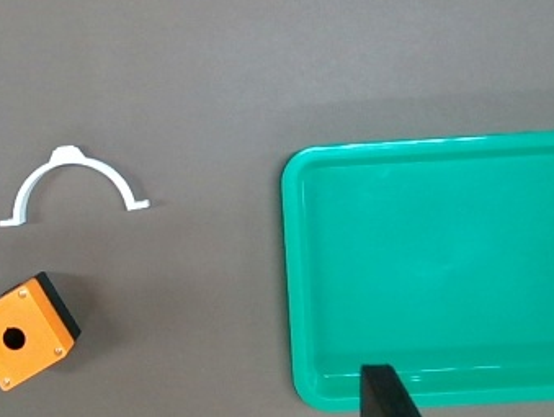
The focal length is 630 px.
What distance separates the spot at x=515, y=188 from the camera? 661 millimeters
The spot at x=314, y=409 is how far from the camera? 677 millimeters
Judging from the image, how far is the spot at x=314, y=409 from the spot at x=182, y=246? 217 millimeters
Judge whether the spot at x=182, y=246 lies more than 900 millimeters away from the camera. No
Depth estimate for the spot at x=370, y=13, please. 630 millimeters
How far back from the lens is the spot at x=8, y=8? 603 millimeters
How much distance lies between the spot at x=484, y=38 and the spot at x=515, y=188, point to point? 154 millimeters
